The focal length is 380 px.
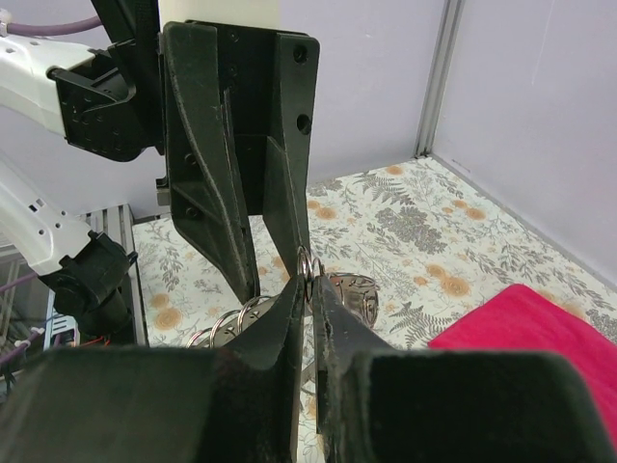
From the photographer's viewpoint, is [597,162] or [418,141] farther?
[418,141]

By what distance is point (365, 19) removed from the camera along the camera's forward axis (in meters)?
0.736

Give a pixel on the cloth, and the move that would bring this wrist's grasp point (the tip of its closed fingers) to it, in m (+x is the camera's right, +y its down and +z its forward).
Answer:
(540,329), offset (0.324, 0.114, 0.380)

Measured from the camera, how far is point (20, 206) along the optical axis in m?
0.395

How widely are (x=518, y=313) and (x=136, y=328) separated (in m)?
0.555

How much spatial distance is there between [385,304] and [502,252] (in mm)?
260

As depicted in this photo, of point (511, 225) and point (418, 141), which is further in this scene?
point (418, 141)

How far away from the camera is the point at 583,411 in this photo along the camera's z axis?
1.22 inches

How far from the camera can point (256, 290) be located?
0.516 feet

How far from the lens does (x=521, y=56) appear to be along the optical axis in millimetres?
684

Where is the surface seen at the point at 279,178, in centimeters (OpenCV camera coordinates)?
(-1.6, -2.8, 18.5)

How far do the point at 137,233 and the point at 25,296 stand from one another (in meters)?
0.196

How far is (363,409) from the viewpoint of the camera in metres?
0.031

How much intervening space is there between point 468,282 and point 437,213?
0.186m

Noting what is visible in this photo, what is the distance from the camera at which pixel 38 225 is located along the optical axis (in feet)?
1.335

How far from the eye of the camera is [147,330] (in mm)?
539

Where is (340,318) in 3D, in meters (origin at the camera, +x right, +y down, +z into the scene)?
(0.007, 0.021, 0.098)

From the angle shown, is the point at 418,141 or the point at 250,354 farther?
the point at 418,141
